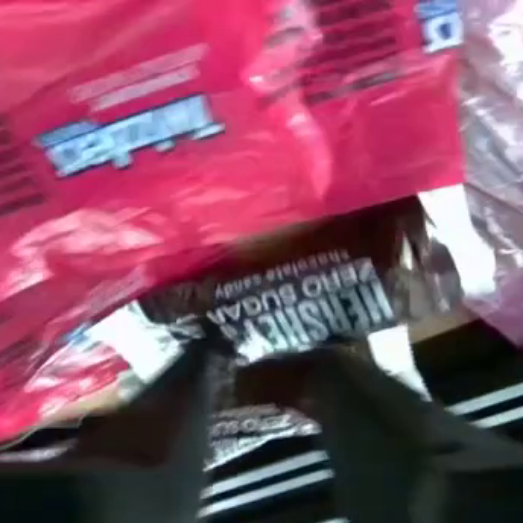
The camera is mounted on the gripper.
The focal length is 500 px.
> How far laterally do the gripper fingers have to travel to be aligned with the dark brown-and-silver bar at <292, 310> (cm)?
right by 0.3
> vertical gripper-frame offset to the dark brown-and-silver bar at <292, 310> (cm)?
up by 1.5
